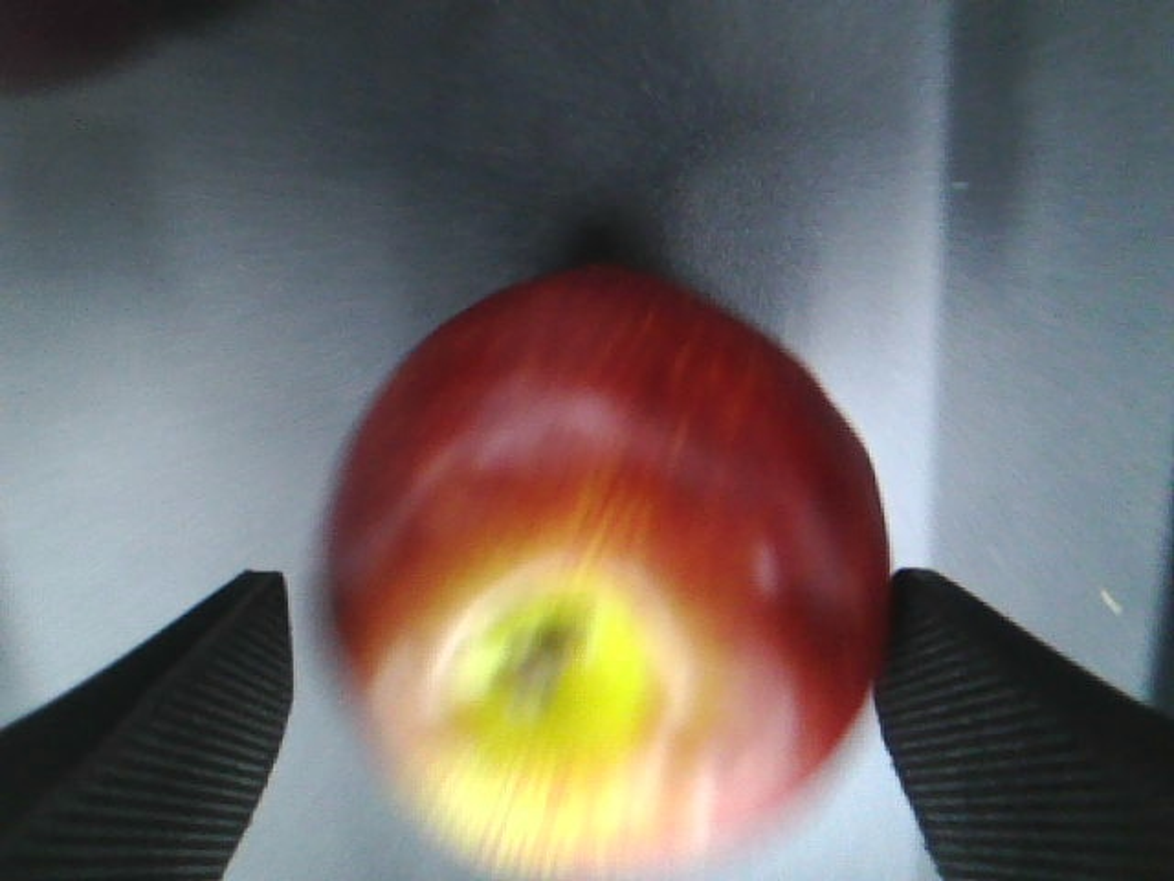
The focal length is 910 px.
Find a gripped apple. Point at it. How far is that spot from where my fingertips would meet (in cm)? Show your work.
Where the fingertips would meet: pixel (589, 642), depth ≈ 12.0 cm
Gripped apple: pixel (609, 549), depth ≈ 9.1 cm
Ahead = object depth − fingertip depth = 9.1 − 12.0 = -2.9 cm
Right of the fingertips ≈ 0.2 cm
Down from the fingertips ≈ -1.7 cm
Distance = √(ahead² + right² + down²) = √((-2.9)² + 0.2² + (-1.7)²) = 3.4 cm
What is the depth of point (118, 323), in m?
0.16
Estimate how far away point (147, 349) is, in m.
0.16
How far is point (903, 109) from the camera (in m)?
0.15
